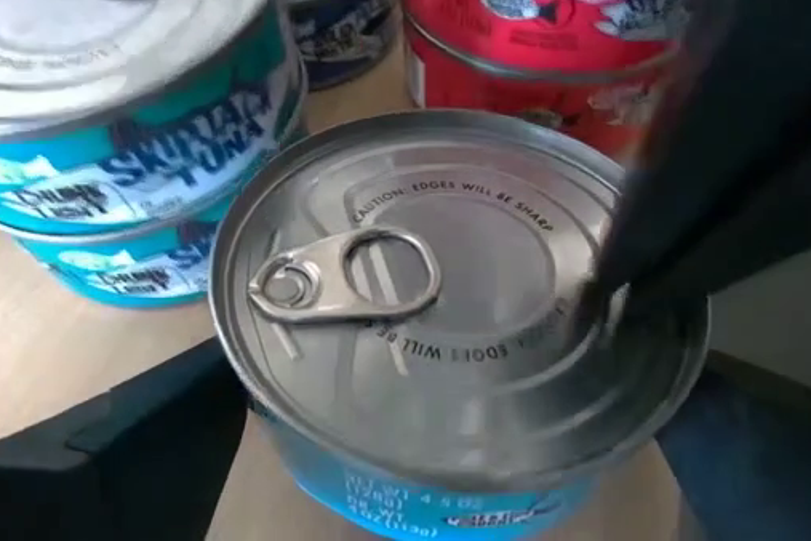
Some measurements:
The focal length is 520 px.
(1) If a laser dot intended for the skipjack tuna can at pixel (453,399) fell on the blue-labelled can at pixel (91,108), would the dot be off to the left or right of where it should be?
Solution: left
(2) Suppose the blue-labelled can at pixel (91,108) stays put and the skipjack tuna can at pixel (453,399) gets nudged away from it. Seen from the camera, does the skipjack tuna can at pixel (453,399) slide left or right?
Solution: right
